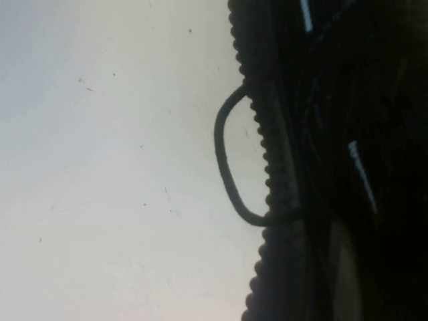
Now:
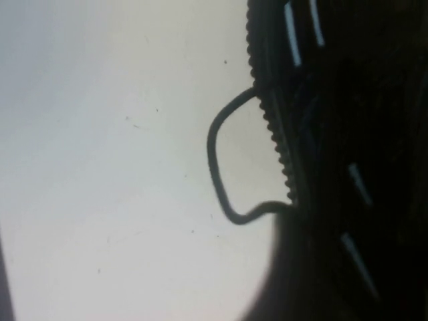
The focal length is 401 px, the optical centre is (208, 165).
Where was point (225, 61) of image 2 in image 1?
[190, 30]
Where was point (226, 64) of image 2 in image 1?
[191, 33]
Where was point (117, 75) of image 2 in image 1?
[71, 33]
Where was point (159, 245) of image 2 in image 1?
[106, 219]
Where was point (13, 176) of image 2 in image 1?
out of view
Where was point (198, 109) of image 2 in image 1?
[158, 79]
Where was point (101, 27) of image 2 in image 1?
out of view
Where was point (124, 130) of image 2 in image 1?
[76, 94]
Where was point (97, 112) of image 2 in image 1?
[46, 71]
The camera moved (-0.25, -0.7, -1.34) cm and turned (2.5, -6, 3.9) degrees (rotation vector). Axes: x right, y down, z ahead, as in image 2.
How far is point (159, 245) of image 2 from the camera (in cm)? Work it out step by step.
In image 1: (106, 219)
Lens distortion: small
Corrected for the turn = (106, 219) rotated by (-2.5, 6, -3.9) degrees = (154, 241)
Parallax in x = 154 − 159 = -5 px, too small to triangulate
Estimated depth ≈ 37.3 cm
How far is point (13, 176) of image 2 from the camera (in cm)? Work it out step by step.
In image 1: out of view, so can't triangulate
Estimated depth ≈ 34.9 cm
